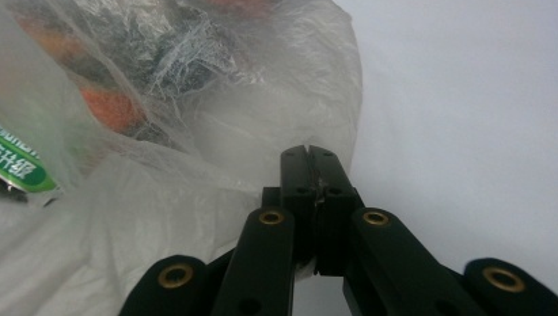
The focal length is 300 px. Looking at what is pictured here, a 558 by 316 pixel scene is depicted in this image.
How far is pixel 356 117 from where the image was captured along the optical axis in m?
0.180

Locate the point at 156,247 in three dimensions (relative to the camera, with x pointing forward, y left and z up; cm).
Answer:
(13.7, 5.7, -4.2)

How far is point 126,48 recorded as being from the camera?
0.181 m

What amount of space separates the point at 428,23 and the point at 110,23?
0.231 m

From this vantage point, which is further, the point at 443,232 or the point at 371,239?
the point at 443,232

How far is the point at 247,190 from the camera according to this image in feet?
0.473

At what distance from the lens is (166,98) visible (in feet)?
0.567

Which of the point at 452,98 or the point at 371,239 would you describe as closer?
the point at 371,239

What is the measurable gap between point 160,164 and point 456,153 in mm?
168

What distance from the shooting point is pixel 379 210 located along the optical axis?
0.245 feet

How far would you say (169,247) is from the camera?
0.446ft

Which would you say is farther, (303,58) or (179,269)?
(303,58)

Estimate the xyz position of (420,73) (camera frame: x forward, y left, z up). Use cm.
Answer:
(20.6, -9.8, 5.9)

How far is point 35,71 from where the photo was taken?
177 mm

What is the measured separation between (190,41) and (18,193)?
0.132 meters

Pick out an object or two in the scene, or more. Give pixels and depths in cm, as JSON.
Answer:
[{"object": "bag", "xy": [193, 132], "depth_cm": 16.7}]

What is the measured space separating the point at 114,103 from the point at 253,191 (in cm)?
10.3

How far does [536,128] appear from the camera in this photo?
17.5cm
